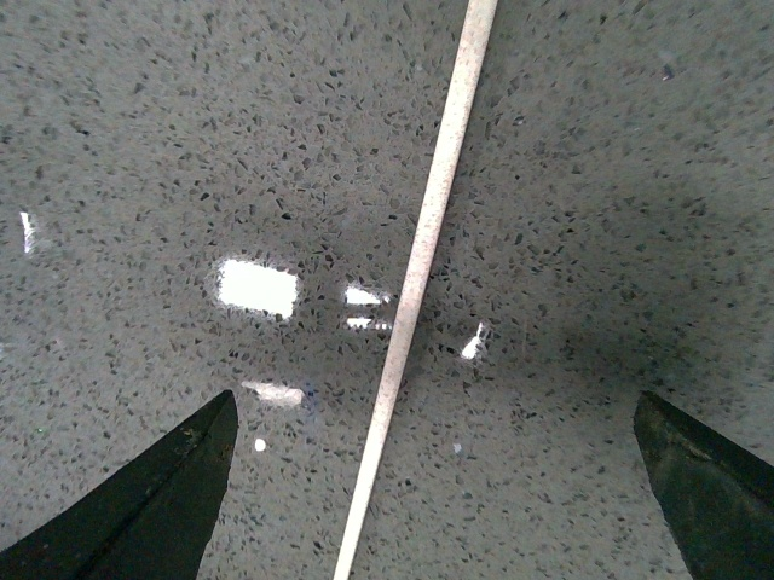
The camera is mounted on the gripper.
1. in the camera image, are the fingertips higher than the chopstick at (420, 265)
no
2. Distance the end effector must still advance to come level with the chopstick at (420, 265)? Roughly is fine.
5 centimeters
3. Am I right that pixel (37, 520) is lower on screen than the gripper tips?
yes
